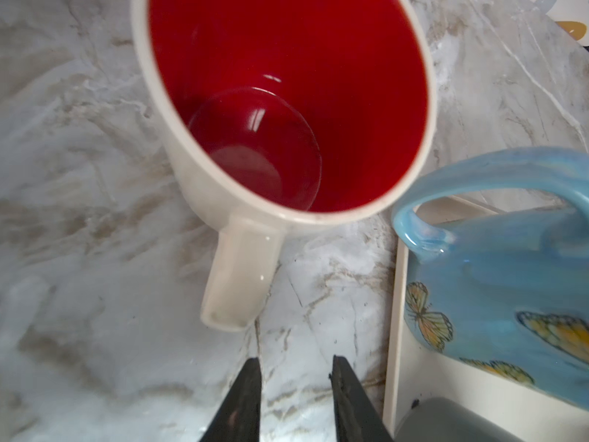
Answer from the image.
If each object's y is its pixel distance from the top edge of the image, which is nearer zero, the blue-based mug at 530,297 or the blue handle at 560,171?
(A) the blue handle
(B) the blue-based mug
A
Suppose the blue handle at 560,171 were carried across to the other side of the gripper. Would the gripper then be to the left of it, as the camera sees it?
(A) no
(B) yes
A
